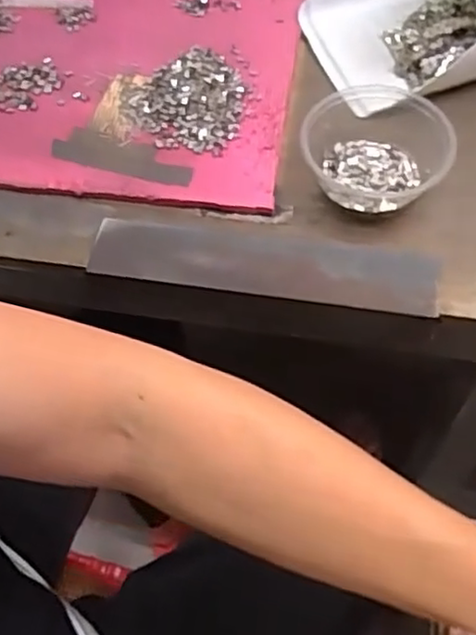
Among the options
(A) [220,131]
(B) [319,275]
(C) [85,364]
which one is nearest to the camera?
(C) [85,364]

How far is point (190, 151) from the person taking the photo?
0.519m

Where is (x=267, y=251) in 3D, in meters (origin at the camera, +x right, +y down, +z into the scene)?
(0.021, -0.048, 0.476)

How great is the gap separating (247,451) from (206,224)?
22.9 cm

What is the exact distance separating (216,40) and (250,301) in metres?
0.266

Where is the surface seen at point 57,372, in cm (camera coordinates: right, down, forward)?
(-8.0, 2.3, 29.9)

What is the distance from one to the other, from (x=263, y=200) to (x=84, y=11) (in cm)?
28.2

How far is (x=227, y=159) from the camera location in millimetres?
515

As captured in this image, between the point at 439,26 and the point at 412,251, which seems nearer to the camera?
the point at 412,251

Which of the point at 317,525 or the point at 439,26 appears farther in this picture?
the point at 439,26

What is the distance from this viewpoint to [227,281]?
46.9 centimetres

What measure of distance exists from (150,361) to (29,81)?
354mm

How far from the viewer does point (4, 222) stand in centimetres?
51.0

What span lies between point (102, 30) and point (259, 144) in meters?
0.212

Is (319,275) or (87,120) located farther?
(87,120)

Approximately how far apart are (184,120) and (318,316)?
0.196m

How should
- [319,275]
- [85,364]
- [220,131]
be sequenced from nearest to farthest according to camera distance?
[85,364], [319,275], [220,131]

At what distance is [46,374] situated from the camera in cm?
29.4

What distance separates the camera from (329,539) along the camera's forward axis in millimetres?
312

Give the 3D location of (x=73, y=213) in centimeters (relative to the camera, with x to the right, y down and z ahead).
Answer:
(-12.9, -8.2, 51.2)

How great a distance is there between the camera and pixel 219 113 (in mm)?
527

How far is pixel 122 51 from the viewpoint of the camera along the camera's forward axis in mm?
586

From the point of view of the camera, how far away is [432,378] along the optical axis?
62.4cm
